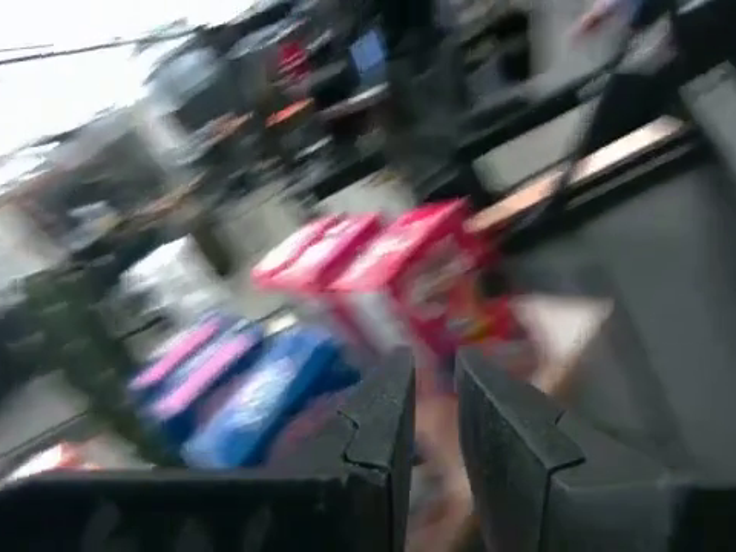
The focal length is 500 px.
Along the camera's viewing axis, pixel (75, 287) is 40.4 centimetres out.
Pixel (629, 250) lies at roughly 57.1 centimetres from the camera.
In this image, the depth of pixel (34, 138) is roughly 410.1 centimetres.
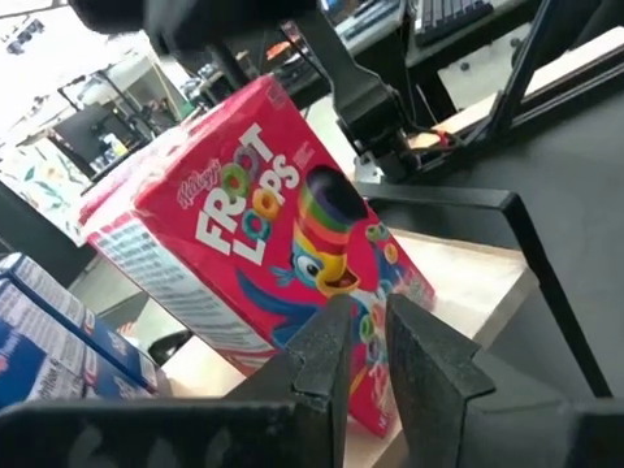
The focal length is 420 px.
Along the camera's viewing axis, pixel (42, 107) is 433.2 centimetres out.
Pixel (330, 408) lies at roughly 6.0 centimetres from the camera.
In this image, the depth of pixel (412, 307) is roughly 9.5 centimetres.
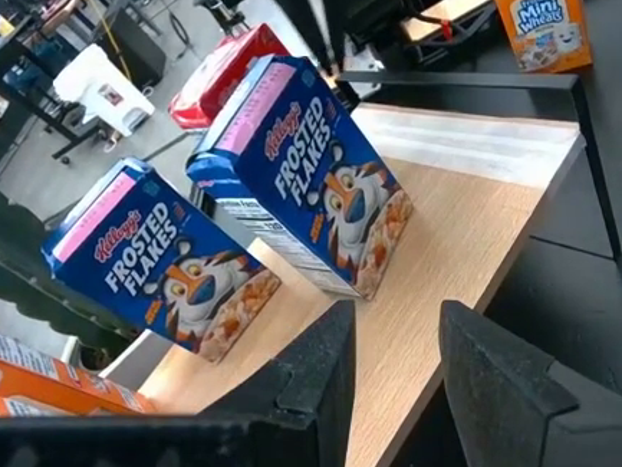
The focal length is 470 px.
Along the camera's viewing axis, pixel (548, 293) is 35.5 centimetres out.
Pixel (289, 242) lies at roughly 24.0 centimetres from the camera.
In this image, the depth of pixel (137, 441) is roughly 3.7 centimetres.
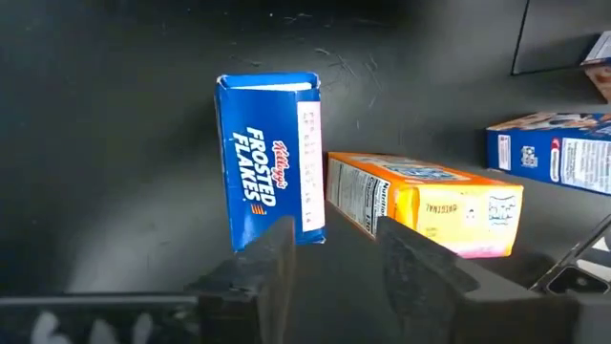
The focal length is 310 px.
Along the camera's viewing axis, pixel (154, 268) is 23.2 centimetres out.
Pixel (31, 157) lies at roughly 19.6 centimetres from the camera.
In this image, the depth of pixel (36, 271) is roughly 20.8 centimetres.
